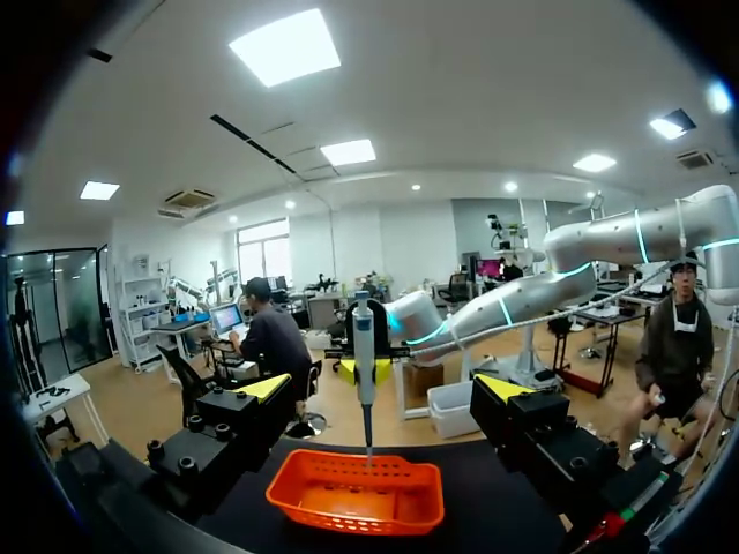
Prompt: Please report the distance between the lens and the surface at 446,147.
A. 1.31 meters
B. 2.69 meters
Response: B. 2.69 meters

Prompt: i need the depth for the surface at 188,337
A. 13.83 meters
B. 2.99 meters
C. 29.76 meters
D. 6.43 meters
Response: B. 2.99 meters

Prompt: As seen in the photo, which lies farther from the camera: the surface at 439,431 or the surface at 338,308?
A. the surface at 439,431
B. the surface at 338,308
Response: B. the surface at 338,308

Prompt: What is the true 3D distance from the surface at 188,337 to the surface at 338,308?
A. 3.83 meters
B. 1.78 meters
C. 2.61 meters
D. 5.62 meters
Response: C. 2.61 meters

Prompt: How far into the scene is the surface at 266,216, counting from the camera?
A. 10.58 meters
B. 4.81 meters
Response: B. 4.81 meters

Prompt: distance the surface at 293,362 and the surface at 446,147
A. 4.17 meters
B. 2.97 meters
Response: B. 2.97 meters

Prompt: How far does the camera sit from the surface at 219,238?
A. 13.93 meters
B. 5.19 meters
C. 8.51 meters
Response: B. 5.19 meters

